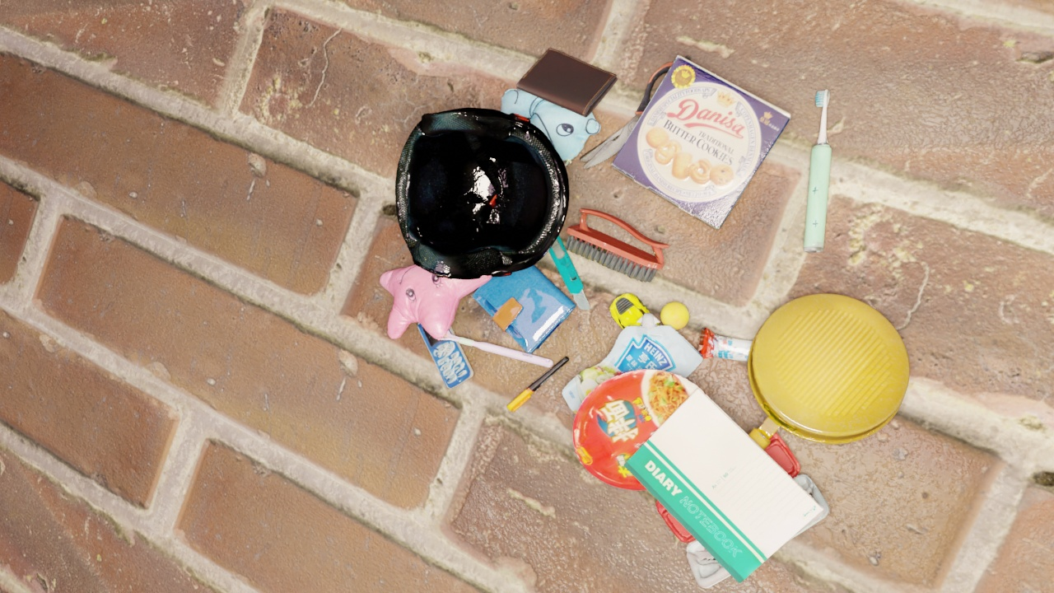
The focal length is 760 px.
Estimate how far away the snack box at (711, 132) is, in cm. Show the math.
Edges: (732, 83), (663, 198)
Actual size across the line of sight: about 18.9 cm
Size in pixels = sqrt((732 - 663)^2 + (198 - 83)^2) = 134 px
Depth = focal length * actual size / size in pixels = 760 * 18.9 / 134 = 107.2 cm
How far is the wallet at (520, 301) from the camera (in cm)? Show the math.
Edges: (492, 277), (550, 334)
Actual size across the line of sight: about 12.4 cm
Size in pixels = sqrt((550 - 492)^2 + (334 - 277)^2) = 81 px
Depth = focal length * actual size / size in pixels = 760 * 12.4 / 81 = 116.3 cm
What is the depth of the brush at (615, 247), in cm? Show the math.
Edges: (569, 226), (662, 267)
Actual size across the line of sight: about 14.7 cm
Size in pixels = sqrt((662 - 569)^2 + (267 - 226)^2) = 102 px
Depth = focal length * actual size / size in pixels = 760 * 14.7 / 102 = 109.5 cm
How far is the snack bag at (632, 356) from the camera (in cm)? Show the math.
Edges: (574, 412), (663, 325)
Actual size across the line of sight: about 17.8 cm
Size in pixels = sqrt((663 - 574)^2 + (412 - 325)^2) = 124 px
Depth = focal length * actual size / size in pixels = 760 * 17.8 / 124 = 109.1 cm
